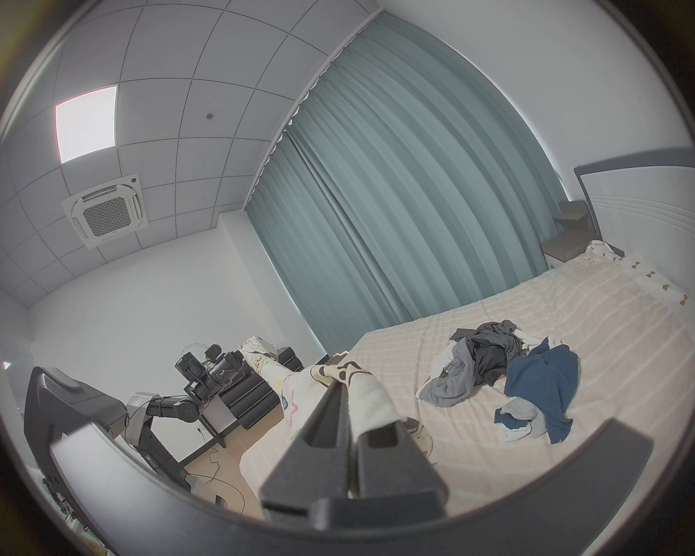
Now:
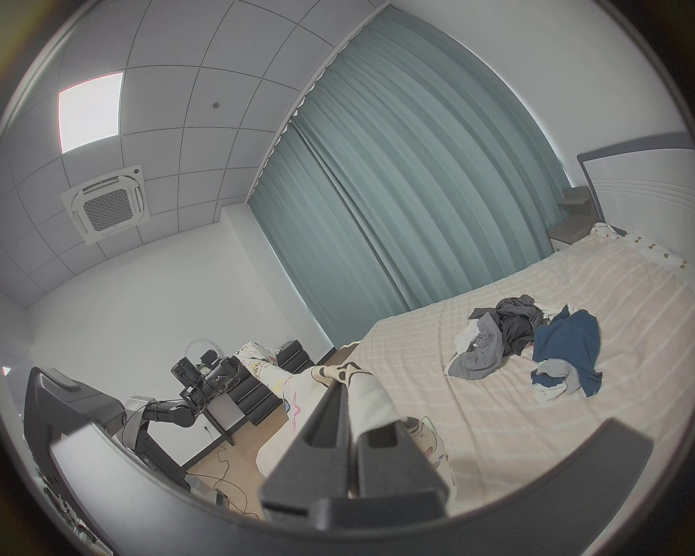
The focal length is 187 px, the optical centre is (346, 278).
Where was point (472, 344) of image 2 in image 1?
[445, 371]
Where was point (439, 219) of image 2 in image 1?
[429, 233]
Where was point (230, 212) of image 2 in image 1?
[227, 218]
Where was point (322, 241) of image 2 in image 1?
[314, 250]
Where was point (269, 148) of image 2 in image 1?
[265, 157]
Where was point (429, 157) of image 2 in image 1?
[419, 169]
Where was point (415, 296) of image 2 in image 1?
[405, 309]
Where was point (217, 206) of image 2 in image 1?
[214, 213]
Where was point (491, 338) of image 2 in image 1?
[462, 368]
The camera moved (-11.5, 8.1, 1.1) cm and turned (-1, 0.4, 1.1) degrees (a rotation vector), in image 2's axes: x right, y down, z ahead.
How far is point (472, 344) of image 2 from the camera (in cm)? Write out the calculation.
Same point in image 1: (445, 371)
Lens distortion: too large to triangulate
Estimated depth ~ 65.0 cm
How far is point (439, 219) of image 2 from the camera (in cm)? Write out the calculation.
Same point in image 1: (429, 233)
Lens distortion: too large to triangulate
Estimated depth ~ 138.8 cm
